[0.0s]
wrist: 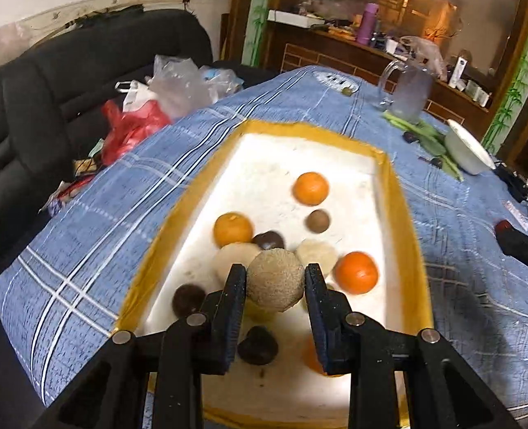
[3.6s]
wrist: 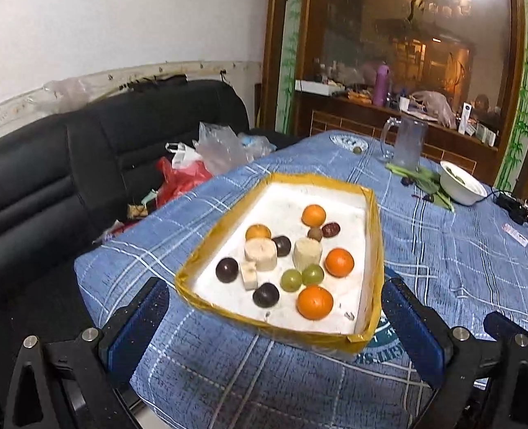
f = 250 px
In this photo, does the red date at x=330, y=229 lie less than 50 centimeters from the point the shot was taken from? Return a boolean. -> True
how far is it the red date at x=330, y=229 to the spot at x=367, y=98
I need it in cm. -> About 112.4 centimeters
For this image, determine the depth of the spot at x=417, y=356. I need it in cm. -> About 6.5 centimeters
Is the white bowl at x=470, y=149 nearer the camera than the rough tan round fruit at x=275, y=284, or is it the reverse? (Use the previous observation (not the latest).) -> The rough tan round fruit
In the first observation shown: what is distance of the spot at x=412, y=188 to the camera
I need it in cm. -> About 31.2 centimeters
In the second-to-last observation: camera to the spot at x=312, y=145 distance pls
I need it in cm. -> About 29.7 centimeters
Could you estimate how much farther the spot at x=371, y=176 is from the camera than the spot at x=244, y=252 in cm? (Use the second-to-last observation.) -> About 12.7 centimeters
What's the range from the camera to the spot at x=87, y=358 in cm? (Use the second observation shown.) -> About 5.1 centimeters
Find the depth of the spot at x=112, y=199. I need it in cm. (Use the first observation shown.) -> About 20.4 centimeters
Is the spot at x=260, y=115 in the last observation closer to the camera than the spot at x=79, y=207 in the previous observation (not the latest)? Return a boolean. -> False
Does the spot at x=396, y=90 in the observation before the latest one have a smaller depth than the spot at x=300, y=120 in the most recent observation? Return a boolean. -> True
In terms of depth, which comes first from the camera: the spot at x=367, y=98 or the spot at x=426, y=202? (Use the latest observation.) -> The spot at x=426, y=202
